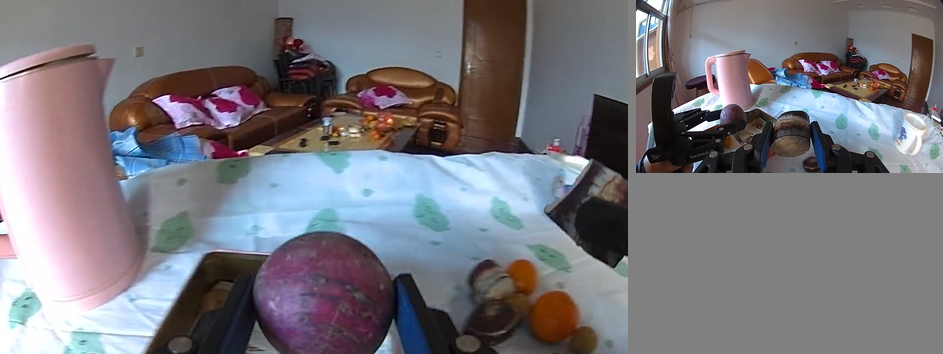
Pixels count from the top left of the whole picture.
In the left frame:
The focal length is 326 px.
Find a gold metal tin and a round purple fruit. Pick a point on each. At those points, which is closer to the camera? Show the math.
Gold metal tin: pixel (206, 278), depth: about 25.8 cm
Round purple fruit: pixel (325, 300), depth: about 9.2 cm
Comparison: 9.2 < 25.8
Closer to the camera: round purple fruit
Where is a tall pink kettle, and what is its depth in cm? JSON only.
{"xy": [47, 187], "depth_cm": 19.1}
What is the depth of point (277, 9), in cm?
407.6
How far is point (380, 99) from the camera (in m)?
3.35
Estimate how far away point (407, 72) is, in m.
3.65
